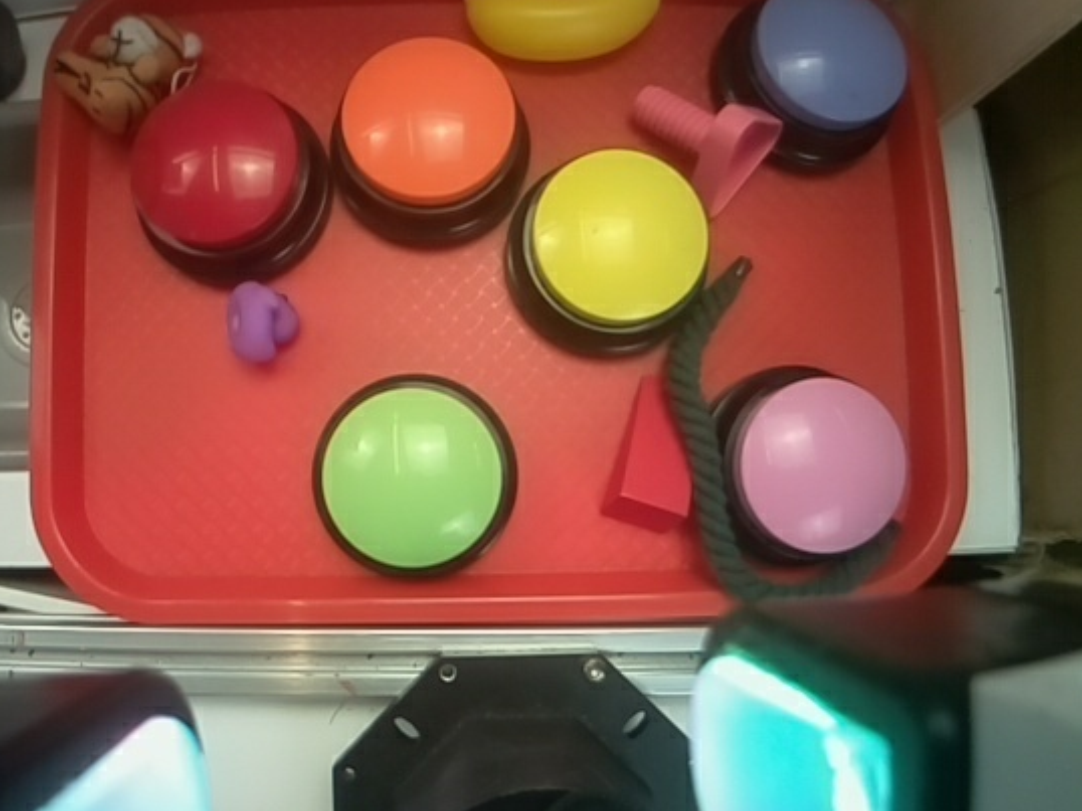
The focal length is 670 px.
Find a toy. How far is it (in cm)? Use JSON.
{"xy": [264, 322], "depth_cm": 26.5}
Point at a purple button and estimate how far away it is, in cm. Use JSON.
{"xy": [819, 61], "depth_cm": 27.3}
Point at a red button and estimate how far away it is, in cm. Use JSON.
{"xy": [226, 172], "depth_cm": 25.4}
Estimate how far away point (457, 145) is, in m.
0.258
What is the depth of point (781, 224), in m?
0.303
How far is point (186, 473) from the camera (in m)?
0.287
